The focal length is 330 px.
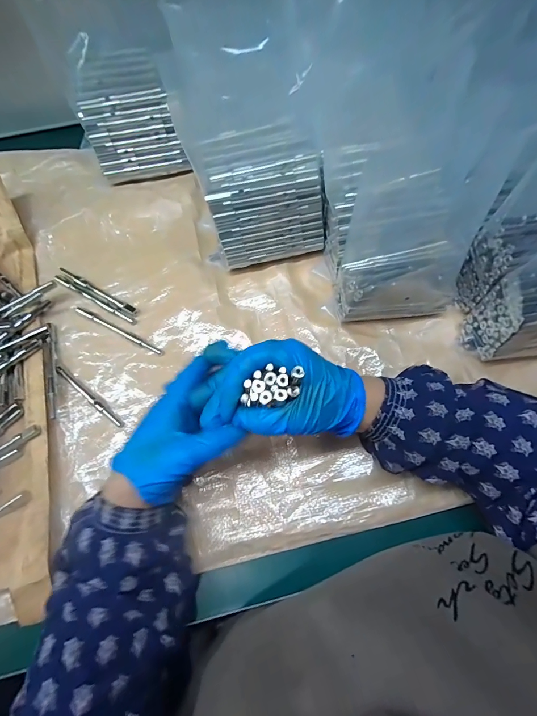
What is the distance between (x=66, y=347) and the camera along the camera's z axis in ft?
1.224

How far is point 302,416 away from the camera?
24.8cm

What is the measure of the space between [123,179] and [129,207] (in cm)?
4.5

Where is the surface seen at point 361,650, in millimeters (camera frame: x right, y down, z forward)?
(59, 187, 213)

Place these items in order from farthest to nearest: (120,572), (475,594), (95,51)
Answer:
(95,51) > (120,572) > (475,594)

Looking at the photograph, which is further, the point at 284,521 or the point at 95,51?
the point at 95,51

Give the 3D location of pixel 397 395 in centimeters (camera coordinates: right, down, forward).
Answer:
(10.7, 3.1, 27.5)

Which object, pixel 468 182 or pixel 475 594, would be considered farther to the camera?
pixel 468 182

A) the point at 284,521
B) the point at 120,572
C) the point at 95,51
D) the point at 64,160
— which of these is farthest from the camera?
the point at 64,160

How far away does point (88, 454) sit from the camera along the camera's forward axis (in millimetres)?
336

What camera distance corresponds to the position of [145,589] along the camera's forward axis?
0.250 meters

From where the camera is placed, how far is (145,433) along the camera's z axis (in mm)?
270

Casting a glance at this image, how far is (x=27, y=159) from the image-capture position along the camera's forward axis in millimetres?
442

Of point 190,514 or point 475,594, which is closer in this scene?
point 475,594

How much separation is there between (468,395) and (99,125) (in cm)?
48.1

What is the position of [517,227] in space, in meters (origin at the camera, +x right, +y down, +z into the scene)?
(0.225, -0.118, 0.300)

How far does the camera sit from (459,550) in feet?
0.852

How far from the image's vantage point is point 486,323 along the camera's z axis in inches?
13.17

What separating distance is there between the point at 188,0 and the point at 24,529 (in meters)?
0.515

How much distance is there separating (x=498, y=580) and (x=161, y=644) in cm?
24.9

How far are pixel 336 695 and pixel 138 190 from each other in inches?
20.39

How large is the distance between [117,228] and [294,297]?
23.0 centimetres

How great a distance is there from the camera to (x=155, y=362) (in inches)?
14.34
